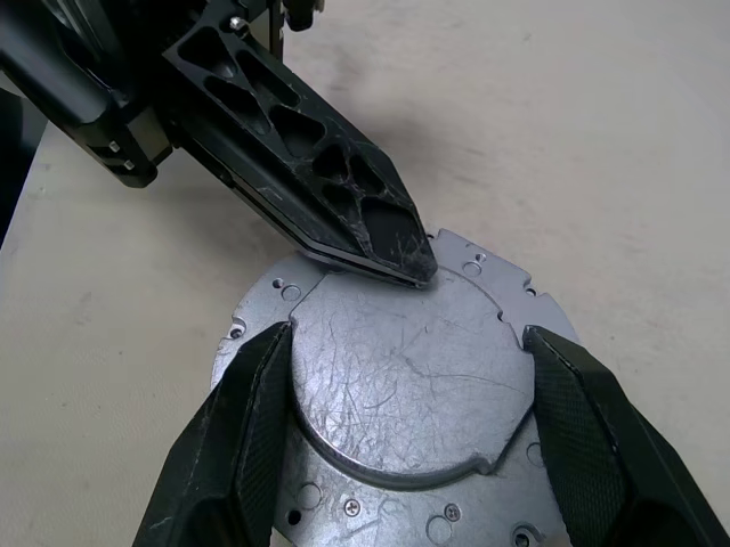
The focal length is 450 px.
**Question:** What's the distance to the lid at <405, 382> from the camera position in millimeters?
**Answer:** 96 millimeters.

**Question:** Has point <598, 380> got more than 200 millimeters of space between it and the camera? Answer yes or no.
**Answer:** No.

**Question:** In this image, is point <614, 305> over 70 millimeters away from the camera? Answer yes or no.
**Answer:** Yes.

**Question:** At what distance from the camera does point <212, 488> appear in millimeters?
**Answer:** 62 millimeters.

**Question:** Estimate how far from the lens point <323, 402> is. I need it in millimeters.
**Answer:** 94 millimeters.

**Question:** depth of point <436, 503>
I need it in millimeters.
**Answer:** 83 millimeters.

